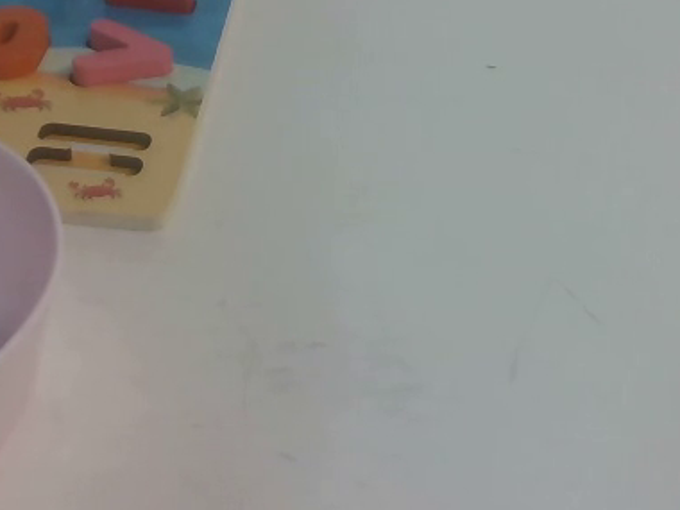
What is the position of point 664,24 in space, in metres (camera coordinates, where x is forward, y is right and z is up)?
(0.465, 0.140, 0.100)

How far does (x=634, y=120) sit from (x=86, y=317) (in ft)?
0.713

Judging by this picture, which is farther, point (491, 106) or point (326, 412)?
point (491, 106)

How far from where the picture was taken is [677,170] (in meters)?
0.386

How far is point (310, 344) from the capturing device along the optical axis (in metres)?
0.315

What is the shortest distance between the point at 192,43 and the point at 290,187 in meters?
0.092

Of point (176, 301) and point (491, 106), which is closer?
point (176, 301)

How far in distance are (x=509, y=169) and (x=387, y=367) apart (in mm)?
107

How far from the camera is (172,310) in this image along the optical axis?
1.059 ft

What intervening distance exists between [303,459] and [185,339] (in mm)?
55

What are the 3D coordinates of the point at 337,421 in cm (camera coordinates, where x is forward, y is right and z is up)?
(29.4, -0.1, -4.5)

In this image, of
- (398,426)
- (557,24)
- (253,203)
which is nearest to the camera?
(398,426)

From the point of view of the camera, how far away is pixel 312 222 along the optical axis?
1.167ft

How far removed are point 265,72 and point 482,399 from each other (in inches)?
7.05

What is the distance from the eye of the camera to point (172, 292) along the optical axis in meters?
0.329

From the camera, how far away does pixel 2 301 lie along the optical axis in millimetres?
304

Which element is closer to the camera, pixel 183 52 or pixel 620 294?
pixel 620 294

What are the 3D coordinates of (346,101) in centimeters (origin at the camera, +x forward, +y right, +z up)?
(41.1, 0.2, 5.9)

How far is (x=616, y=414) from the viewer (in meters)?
0.297

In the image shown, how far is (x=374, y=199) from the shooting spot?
0.367 m

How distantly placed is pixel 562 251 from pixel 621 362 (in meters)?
0.050

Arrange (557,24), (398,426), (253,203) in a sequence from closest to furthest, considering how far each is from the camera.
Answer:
(398,426) → (253,203) → (557,24)

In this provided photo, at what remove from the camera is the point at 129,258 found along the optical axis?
339mm
